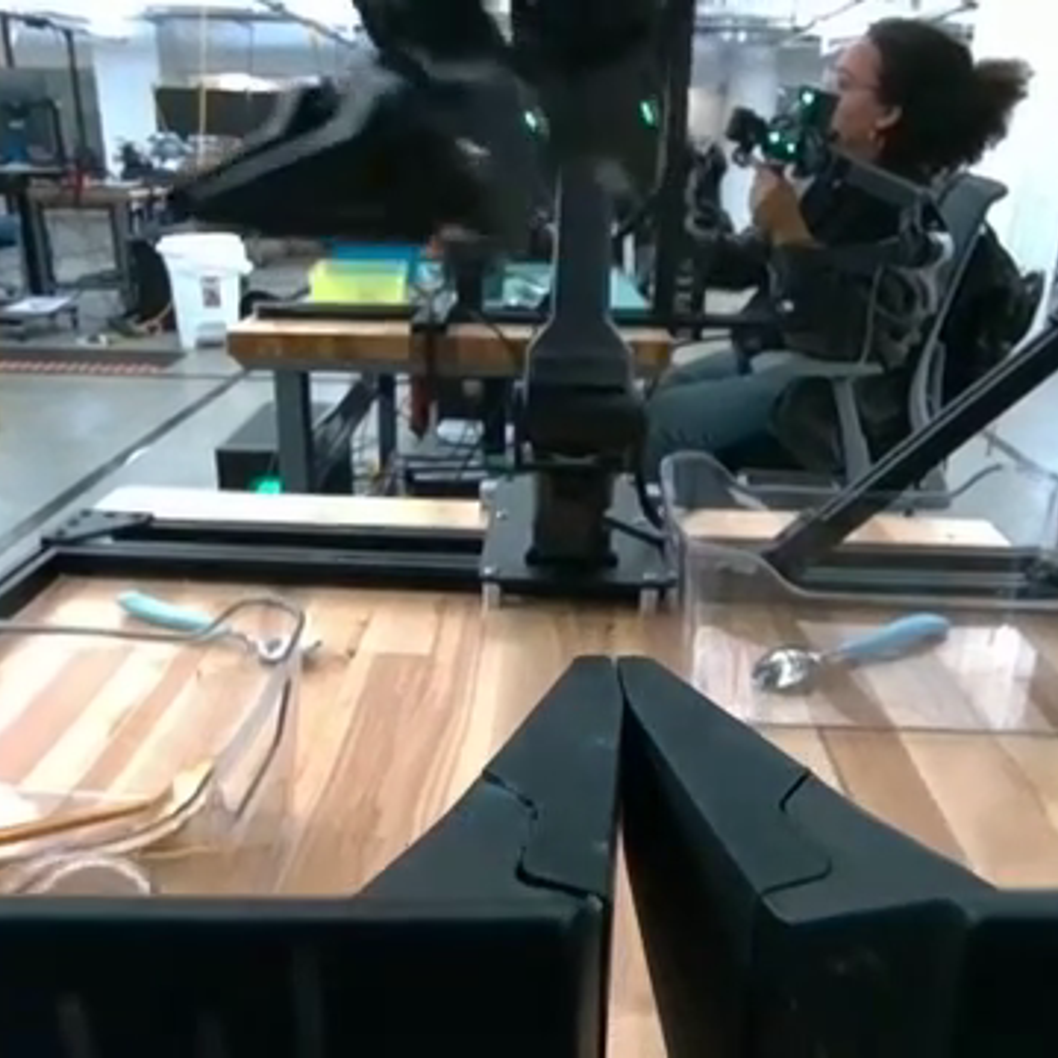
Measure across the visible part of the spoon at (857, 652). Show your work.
Real span ≈ 10.6 cm
Edge pixels: (754, 678), (948, 630)
Apparent span = √((948 - 754)² + (678 - 630)²) = 200 px
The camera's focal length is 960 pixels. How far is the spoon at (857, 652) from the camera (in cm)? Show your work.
Distance from the camera = focal length · real span / apparent span = 960 · 10.6 / 200 = 50.9 cm
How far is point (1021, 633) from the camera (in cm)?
50.8
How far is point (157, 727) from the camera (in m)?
0.501
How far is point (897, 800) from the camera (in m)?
0.460
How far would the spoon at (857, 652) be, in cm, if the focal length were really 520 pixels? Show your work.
Distance from the camera = focal length · real span / apparent span = 520 · 10.6 / 200 = 27.6 cm
